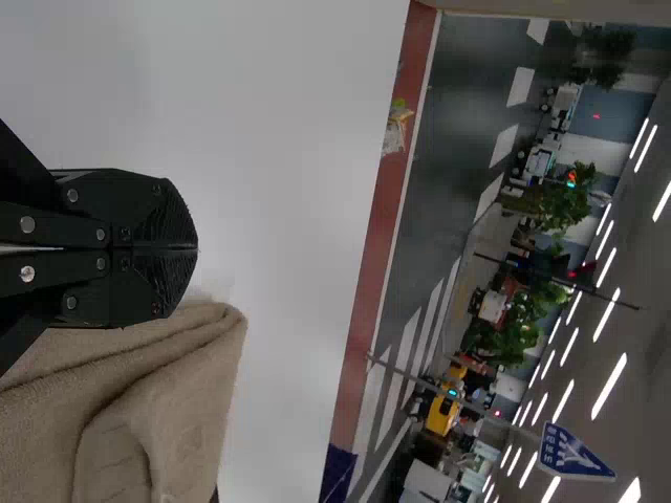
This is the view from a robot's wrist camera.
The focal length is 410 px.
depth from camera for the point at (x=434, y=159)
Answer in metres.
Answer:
Around 3.67 m.
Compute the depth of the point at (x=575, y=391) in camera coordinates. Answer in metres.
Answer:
Around 7.94 m.
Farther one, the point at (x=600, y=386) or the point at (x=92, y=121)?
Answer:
The point at (x=600, y=386).
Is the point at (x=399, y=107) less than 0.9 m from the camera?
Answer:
No.
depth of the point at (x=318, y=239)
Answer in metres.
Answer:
Around 0.48 m.
